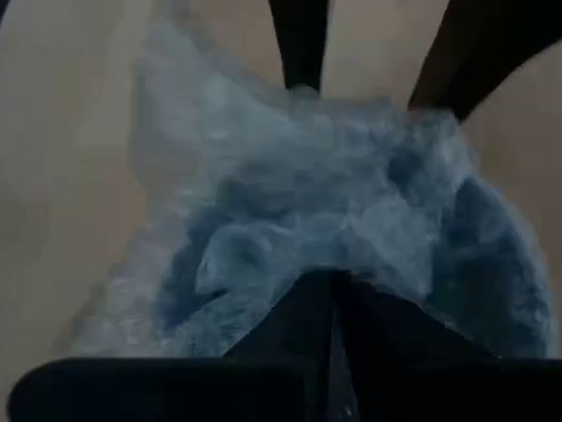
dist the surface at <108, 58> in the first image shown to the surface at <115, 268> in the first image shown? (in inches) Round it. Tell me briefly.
Around 5 in, point to point.
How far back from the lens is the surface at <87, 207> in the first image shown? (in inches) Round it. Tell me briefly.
8 in, roughly.
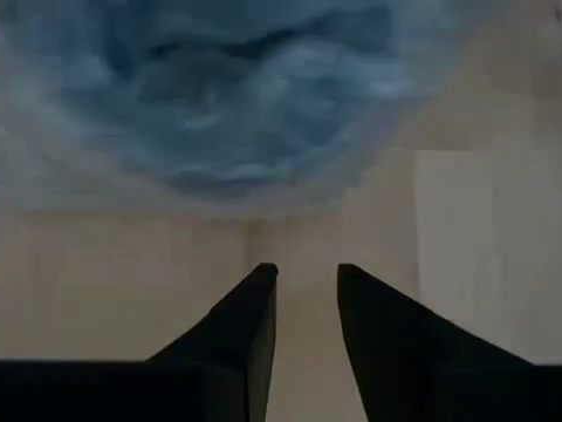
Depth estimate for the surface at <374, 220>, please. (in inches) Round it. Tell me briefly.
Close to 8 in.
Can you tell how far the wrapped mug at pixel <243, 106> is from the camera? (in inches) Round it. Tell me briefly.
About 7 in from the camera.
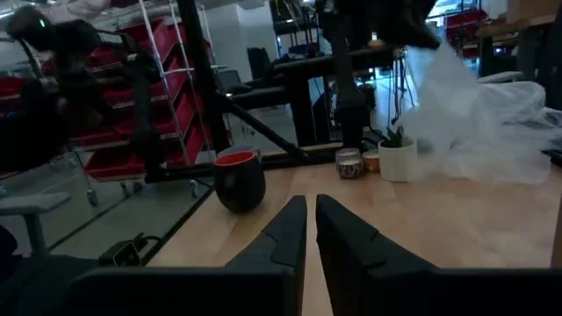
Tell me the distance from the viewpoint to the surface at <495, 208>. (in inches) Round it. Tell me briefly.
Around 17 in.
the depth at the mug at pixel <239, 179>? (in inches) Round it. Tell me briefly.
22 in from the camera.
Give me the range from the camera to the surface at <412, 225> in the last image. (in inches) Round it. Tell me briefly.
It's 17 in away.
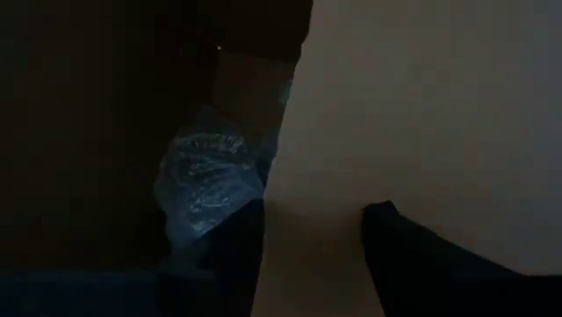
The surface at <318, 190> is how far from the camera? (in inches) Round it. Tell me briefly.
Depth: 4 in.
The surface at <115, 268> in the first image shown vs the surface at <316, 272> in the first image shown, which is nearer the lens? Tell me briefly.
The surface at <316, 272> in the first image shown, I think.
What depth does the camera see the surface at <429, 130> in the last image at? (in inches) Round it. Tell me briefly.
Somewhere near 4 in.
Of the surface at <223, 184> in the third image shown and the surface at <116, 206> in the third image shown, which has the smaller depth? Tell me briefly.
The surface at <223, 184> in the third image shown is the nearer one.
